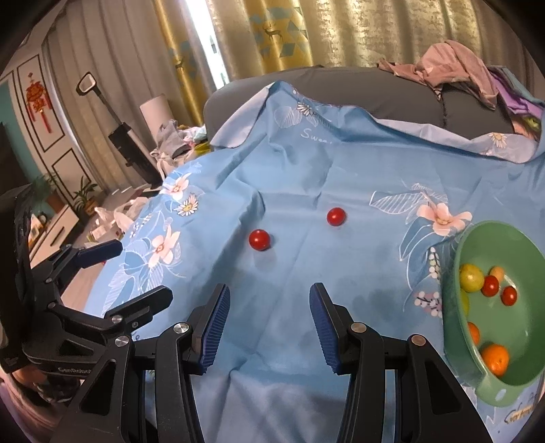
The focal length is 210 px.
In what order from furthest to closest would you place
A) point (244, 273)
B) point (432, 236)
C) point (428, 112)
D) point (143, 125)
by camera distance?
point (143, 125), point (428, 112), point (244, 273), point (432, 236)

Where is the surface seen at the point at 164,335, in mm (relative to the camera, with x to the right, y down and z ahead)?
(-43, 41, 69)

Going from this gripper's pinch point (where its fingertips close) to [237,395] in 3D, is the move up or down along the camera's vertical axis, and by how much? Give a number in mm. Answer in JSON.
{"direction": "down", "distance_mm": 119}

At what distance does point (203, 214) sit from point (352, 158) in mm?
342

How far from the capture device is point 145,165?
118.4cm

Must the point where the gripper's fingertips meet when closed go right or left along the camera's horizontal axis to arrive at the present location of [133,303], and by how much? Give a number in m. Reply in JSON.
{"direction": "left", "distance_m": 0.089}

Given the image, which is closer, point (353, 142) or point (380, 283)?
point (380, 283)

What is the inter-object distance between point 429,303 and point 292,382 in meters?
0.16

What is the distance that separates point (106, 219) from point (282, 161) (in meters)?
0.81

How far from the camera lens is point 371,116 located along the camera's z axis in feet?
1.39

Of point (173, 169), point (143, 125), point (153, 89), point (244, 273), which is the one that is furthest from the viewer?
point (143, 125)

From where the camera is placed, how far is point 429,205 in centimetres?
25.0

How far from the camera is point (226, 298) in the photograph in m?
0.11

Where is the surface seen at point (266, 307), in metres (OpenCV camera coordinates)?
(-0.006, 0.091, 0.246)

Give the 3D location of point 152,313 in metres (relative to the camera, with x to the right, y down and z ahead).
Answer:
(-0.080, 0.053, 0.117)

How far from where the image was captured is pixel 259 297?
25.9 centimetres

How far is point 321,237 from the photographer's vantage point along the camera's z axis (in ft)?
0.99

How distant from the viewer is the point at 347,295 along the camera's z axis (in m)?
0.23

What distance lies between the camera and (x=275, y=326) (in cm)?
22.7

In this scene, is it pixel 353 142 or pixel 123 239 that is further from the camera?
pixel 353 142

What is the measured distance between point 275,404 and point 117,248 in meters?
0.22

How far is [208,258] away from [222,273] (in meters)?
0.05

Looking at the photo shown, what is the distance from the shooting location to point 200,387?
173 millimetres

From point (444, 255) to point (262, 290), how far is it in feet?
0.80

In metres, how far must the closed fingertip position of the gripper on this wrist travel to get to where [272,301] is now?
0.13

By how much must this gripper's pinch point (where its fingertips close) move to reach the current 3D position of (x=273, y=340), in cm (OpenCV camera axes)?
(0.1, 8.4, 8.5)

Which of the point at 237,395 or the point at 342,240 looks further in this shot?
the point at 342,240
